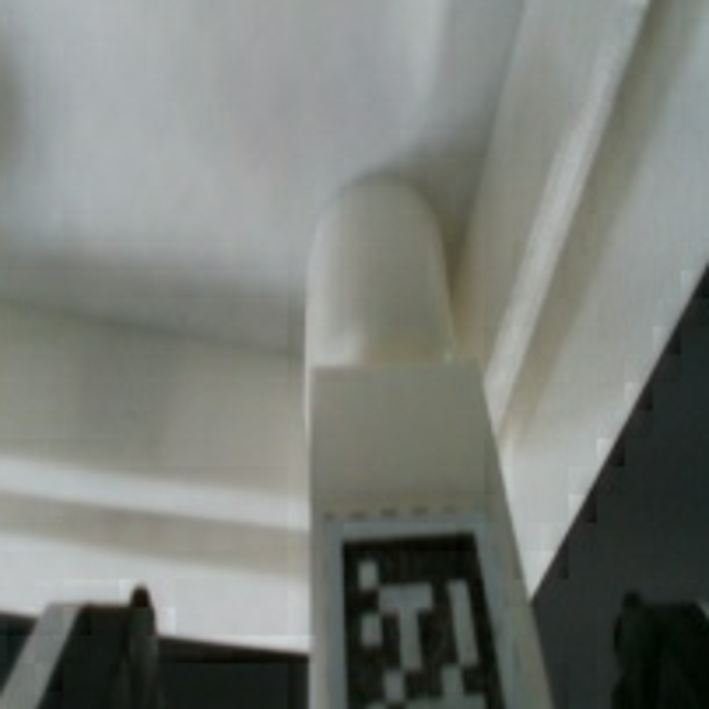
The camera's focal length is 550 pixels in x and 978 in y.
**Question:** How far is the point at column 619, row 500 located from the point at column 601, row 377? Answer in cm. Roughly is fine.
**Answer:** 8 centimetres

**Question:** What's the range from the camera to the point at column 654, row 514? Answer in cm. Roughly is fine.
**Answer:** 18 centimetres

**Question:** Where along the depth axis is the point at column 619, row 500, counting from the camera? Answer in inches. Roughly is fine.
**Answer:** 7 inches

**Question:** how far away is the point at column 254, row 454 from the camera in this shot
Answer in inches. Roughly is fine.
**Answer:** 5 inches

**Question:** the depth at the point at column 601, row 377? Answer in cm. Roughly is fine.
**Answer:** 11 centimetres

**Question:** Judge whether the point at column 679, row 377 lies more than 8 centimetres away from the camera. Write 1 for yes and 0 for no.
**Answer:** 1

